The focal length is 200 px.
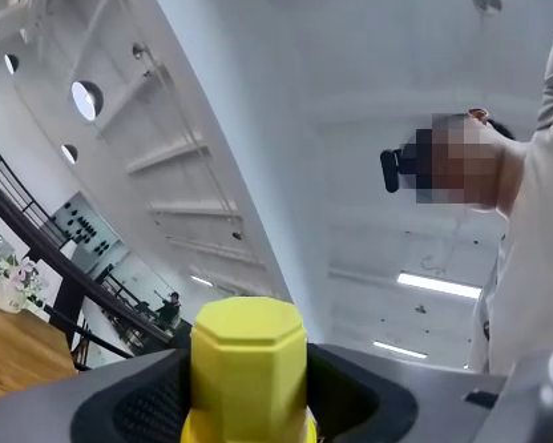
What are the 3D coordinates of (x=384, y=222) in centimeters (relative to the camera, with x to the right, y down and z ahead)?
(165.2, -0.4, 295.4)

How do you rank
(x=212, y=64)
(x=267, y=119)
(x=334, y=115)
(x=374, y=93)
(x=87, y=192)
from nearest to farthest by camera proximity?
(x=212, y=64), (x=267, y=119), (x=374, y=93), (x=334, y=115), (x=87, y=192)

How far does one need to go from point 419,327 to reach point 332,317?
7.408ft

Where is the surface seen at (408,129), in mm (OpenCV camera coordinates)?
(1542, -1071, 2098)

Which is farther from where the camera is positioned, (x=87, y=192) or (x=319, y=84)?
(x=87, y=192)

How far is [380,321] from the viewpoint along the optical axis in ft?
14.56

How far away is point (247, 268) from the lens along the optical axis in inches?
209.27

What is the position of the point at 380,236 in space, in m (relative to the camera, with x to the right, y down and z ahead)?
(1.683, 0.208, 3.120)

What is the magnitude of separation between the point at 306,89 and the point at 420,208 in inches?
83.77

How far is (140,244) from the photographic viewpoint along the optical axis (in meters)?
5.96

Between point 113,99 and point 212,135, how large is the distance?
411.2cm

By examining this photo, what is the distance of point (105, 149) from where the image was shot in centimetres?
438.7

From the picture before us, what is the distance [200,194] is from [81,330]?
4245mm

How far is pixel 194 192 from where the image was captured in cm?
460.3

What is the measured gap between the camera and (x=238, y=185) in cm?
157.5

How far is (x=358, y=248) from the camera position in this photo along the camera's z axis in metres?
3.47

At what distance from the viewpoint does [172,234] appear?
6501mm

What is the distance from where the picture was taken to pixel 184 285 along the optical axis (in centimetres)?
698.7

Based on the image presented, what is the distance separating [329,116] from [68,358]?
3.02m

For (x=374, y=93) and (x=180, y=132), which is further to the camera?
(x=180, y=132)

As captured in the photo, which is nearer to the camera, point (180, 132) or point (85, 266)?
point (180, 132)

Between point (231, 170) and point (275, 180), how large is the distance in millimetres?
550

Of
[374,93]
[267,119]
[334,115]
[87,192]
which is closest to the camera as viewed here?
[267,119]
